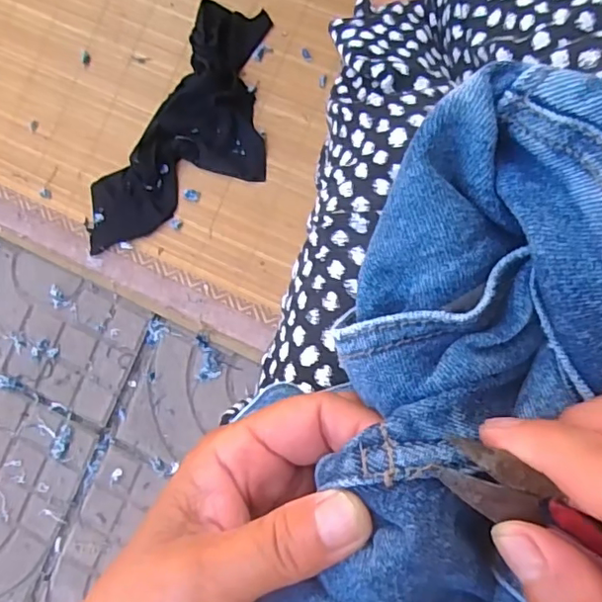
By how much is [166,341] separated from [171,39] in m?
0.36

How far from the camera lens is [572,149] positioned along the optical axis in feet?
0.51

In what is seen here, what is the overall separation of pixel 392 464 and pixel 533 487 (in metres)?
0.04

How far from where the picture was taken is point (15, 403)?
2.276ft

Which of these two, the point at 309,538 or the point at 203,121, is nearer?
the point at 309,538

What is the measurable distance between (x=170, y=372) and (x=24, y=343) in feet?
0.63

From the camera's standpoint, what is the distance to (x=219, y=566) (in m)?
0.16

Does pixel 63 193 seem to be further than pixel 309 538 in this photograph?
Yes

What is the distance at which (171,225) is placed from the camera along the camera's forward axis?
0.67 meters

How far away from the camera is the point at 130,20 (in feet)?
2.26

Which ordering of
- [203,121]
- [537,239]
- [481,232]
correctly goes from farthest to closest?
[203,121] > [481,232] > [537,239]

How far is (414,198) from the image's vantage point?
0.17m

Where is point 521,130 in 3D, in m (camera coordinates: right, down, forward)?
(0.063, -0.048, 0.160)

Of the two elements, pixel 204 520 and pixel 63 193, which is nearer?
pixel 204 520

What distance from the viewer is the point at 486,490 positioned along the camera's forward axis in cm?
15.4

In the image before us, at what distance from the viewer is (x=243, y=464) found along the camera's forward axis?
18.9 centimetres

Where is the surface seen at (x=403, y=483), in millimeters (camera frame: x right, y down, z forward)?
(29, 51, 157)

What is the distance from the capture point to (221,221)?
662 mm

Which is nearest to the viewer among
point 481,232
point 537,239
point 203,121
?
point 537,239

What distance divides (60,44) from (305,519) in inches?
28.39

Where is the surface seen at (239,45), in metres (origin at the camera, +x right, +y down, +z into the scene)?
(-0.071, -0.295, 0.650)

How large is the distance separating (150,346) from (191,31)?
0.38 m

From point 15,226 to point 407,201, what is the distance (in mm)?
661
